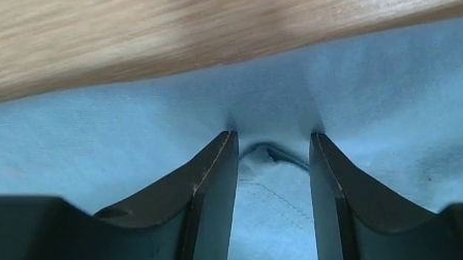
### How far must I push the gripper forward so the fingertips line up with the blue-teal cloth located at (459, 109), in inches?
0.2

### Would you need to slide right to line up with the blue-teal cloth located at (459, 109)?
yes

